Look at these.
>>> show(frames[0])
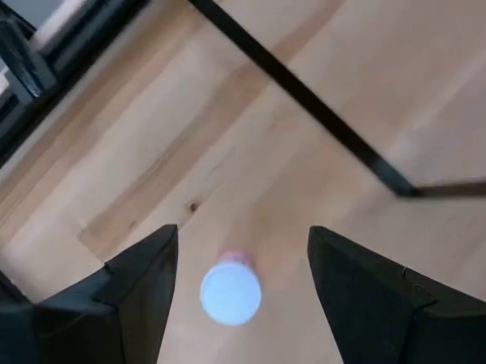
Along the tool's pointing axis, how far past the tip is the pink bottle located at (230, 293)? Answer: 20 millimetres
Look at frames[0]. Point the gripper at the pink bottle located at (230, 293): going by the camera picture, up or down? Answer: Down
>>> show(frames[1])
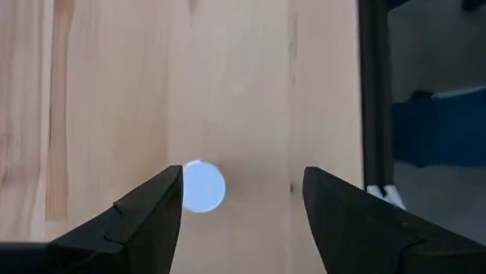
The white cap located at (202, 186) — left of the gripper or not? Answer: Yep
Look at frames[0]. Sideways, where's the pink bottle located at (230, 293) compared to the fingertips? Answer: 6 millimetres left
